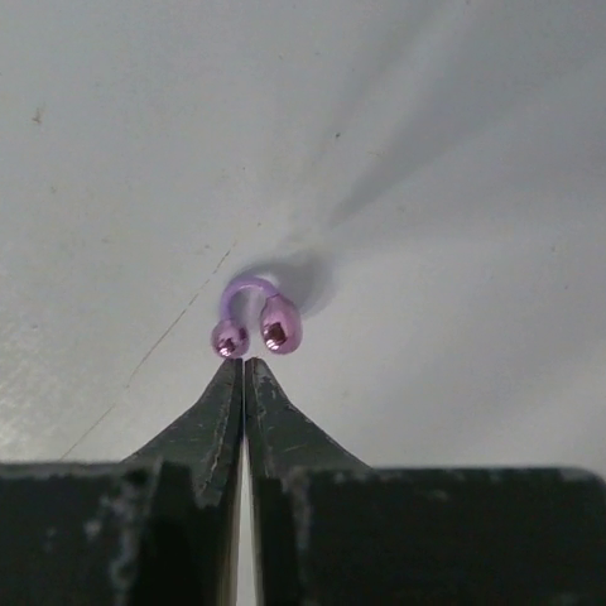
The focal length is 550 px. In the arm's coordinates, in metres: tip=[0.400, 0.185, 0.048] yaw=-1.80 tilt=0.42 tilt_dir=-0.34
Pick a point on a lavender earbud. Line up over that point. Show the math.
Lavender earbud: at (279, 316)
Going straight down, the gripper lands at: (239, 314)
Error right in the picture ≈ 0.013 m
Error up in the picture ≈ 0.003 m
Picture right, in the arm's axes = (cos(yaw), sin(yaw)) = (cos(-1.80), sin(-1.80)) = (-0.227, -0.974)
Picture up, in the arm's axes = (-sin(yaw), cos(yaw)) = (0.974, -0.227)
Move = error right × picture right + error up × picture up = 0.013 × (-0.227, -0.974) + 0.003 × (0.974, -0.227) = (0.000, -0.013) m
Target = tip + move = (0.400, 0.185) + (0.000, -0.013) = (0.400, 0.172) m
Distance to move = √(0.000² + (-0.013)²) = 0.013 m
Lined up before the move (within 0.02 m)? 0.013 < 0.02, so yes
